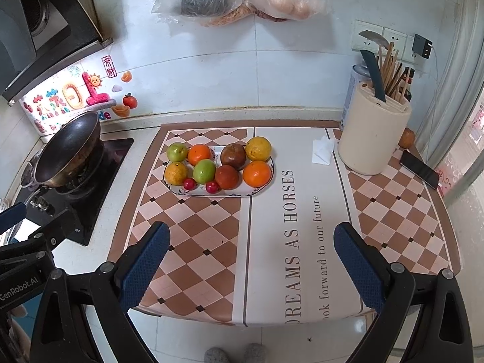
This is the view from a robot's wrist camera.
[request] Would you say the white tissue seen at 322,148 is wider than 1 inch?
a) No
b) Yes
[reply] b
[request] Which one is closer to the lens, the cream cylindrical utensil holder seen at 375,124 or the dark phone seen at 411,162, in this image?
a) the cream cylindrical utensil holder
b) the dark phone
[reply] a
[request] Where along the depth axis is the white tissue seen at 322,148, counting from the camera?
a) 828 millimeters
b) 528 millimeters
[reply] b
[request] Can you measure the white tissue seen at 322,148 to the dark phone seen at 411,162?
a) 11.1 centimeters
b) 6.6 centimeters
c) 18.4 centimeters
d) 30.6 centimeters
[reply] d
